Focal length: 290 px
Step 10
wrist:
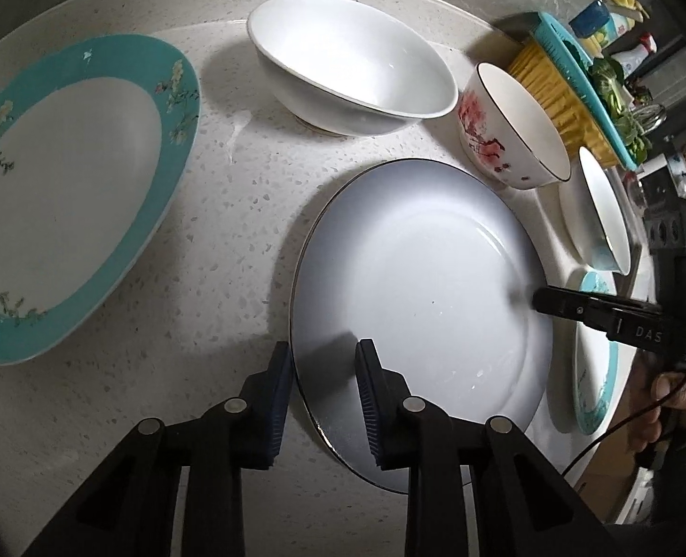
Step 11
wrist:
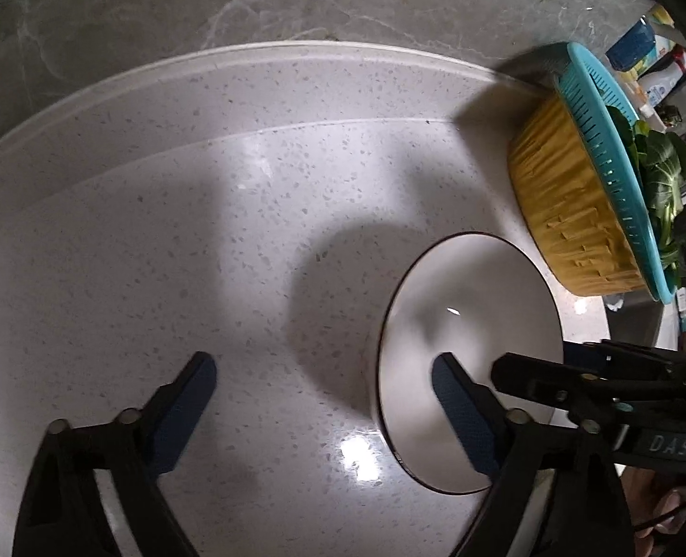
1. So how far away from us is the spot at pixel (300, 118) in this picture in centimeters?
The spot at pixel (300, 118) sits about 20.1 centimetres away.
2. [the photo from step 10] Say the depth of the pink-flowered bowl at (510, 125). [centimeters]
The depth is 14.5 centimetres.
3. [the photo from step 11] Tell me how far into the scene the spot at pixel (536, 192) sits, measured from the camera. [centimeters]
23.8 centimetres from the camera.
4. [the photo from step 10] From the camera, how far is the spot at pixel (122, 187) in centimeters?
Maybe 10.5 centimetres.
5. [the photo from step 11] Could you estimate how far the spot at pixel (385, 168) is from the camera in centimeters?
It's about 22.0 centimetres away.
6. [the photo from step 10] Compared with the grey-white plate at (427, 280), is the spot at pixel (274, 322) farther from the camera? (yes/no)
no
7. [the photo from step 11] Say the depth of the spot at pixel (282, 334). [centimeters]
Around 16.1 centimetres.
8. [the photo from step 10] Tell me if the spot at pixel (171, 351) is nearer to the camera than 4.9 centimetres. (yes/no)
no
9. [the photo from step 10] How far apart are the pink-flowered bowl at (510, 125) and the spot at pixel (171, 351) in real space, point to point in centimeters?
roughly 22.3 centimetres
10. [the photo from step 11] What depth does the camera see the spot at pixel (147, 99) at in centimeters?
The camera is 12.2 centimetres from the spot at pixel (147, 99).
